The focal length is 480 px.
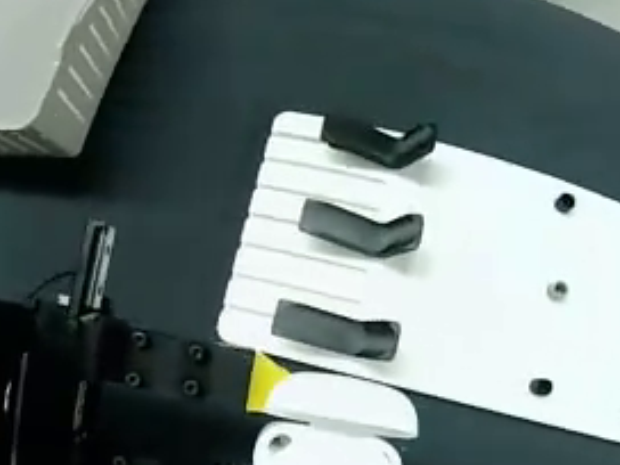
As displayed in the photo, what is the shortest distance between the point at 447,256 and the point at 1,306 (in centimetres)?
24.2

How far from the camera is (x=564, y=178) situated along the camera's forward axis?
0.311 meters

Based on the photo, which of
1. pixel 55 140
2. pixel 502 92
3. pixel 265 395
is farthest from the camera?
pixel 502 92

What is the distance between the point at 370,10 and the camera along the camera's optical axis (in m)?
0.365

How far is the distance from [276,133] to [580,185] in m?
0.217

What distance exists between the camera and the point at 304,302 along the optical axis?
11.22 inches

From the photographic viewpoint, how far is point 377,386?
14.1 centimetres

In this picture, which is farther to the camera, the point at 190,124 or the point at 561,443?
the point at 190,124

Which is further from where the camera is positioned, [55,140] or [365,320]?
[55,140]

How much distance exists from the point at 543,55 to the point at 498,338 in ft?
0.780

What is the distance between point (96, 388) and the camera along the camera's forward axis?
150 mm

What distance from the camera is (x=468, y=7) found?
1.193 ft

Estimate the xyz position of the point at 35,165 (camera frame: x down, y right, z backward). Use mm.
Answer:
(-64, -215, -340)

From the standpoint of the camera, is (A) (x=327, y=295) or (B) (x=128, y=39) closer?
(A) (x=327, y=295)

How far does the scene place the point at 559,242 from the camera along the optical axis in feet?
0.944

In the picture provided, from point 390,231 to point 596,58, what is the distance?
0.886 ft

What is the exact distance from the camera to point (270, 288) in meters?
0.289

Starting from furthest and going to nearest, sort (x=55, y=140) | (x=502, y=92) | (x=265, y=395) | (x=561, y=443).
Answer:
(x=502, y=92) → (x=55, y=140) → (x=561, y=443) → (x=265, y=395)

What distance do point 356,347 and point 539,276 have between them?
0.427 ft

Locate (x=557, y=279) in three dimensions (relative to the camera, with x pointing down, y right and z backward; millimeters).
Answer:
(22, 160, -281)

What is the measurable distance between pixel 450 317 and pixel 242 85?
21.8 centimetres

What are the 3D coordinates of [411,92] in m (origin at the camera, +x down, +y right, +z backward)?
(-0.104, 0.074, -0.336)

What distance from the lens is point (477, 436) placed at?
263mm
